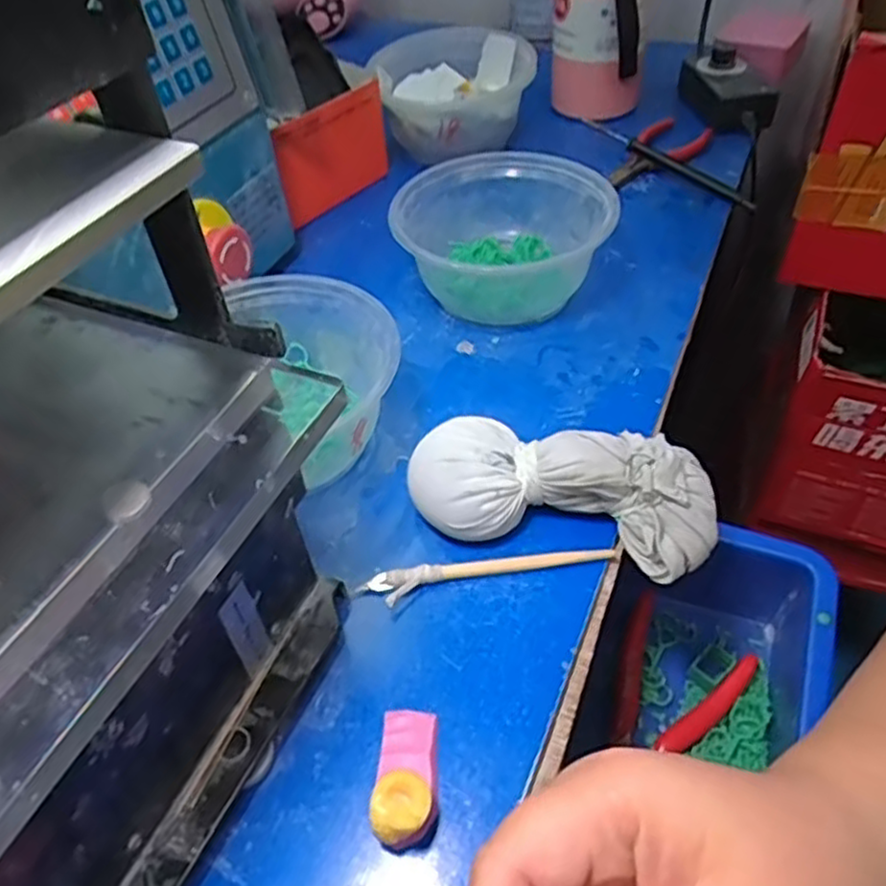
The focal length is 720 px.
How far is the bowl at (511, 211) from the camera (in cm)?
46.7
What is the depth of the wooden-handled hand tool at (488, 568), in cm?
33.1
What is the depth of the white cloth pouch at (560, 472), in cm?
33.7
